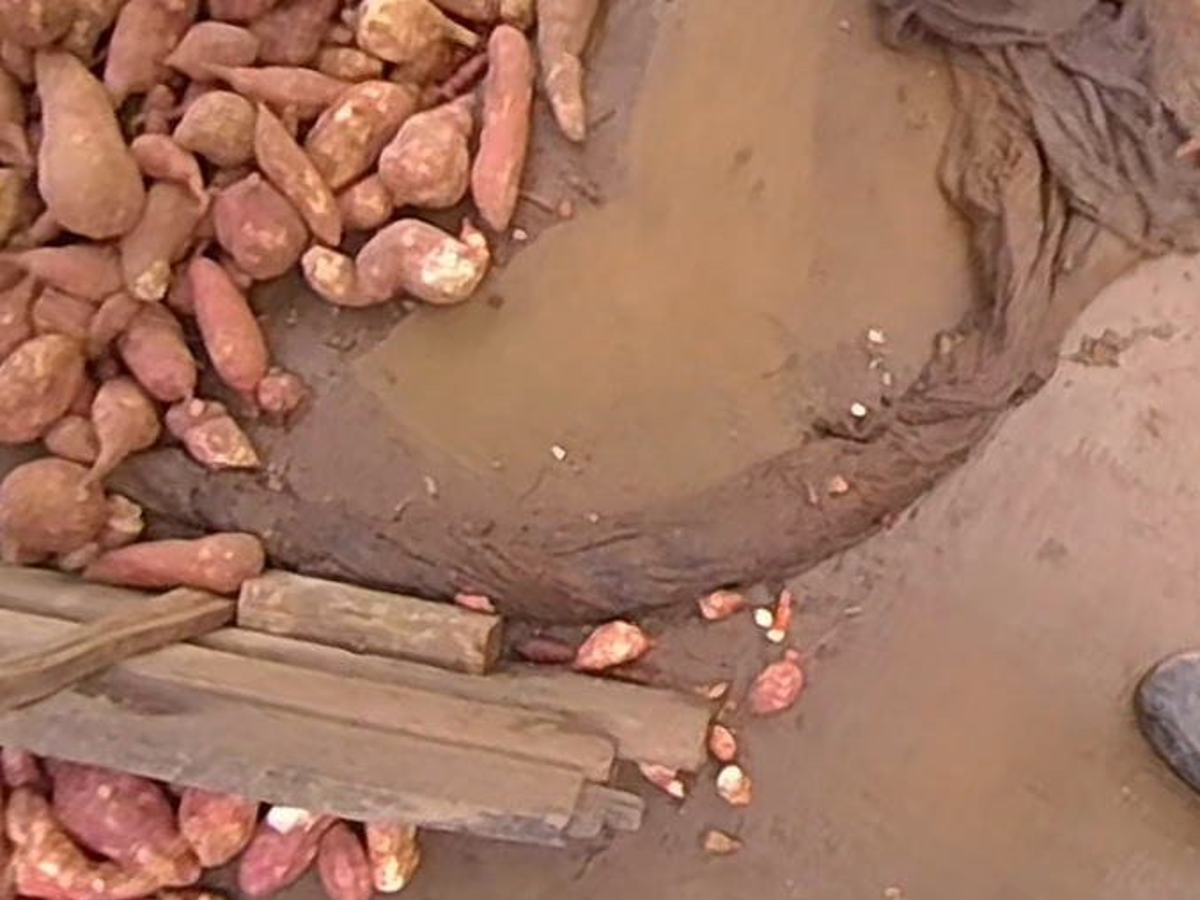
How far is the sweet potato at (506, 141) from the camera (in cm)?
135.3
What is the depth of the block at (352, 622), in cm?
118.4
